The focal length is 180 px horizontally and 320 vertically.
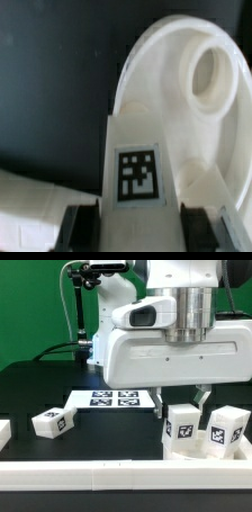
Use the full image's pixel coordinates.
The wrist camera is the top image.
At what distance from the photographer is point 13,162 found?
161 mm

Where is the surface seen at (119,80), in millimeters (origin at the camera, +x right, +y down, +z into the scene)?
(-6, -19, 141)

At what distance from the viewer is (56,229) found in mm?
139

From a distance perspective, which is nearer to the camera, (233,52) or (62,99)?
(233,52)

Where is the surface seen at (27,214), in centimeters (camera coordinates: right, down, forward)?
(-7.9, 4.0, 14.1)

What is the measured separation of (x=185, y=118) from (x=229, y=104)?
32 mm

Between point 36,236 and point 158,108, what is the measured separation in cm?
11.1

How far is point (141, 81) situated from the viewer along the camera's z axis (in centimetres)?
13.7

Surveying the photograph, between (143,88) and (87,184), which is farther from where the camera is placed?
(87,184)

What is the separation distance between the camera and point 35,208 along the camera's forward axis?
14.5 centimetres

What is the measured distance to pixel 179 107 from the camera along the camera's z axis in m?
0.14

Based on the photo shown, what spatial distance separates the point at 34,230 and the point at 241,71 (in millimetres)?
162

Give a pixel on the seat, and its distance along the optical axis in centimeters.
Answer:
(169, 62), 13.4 centimeters

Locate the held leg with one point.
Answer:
(137, 169)

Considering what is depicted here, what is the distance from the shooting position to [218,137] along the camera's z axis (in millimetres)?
146

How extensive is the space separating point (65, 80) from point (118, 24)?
0.165ft

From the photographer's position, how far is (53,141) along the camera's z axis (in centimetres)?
15.7

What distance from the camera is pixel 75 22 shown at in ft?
0.45

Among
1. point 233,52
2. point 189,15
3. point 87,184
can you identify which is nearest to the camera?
point 233,52
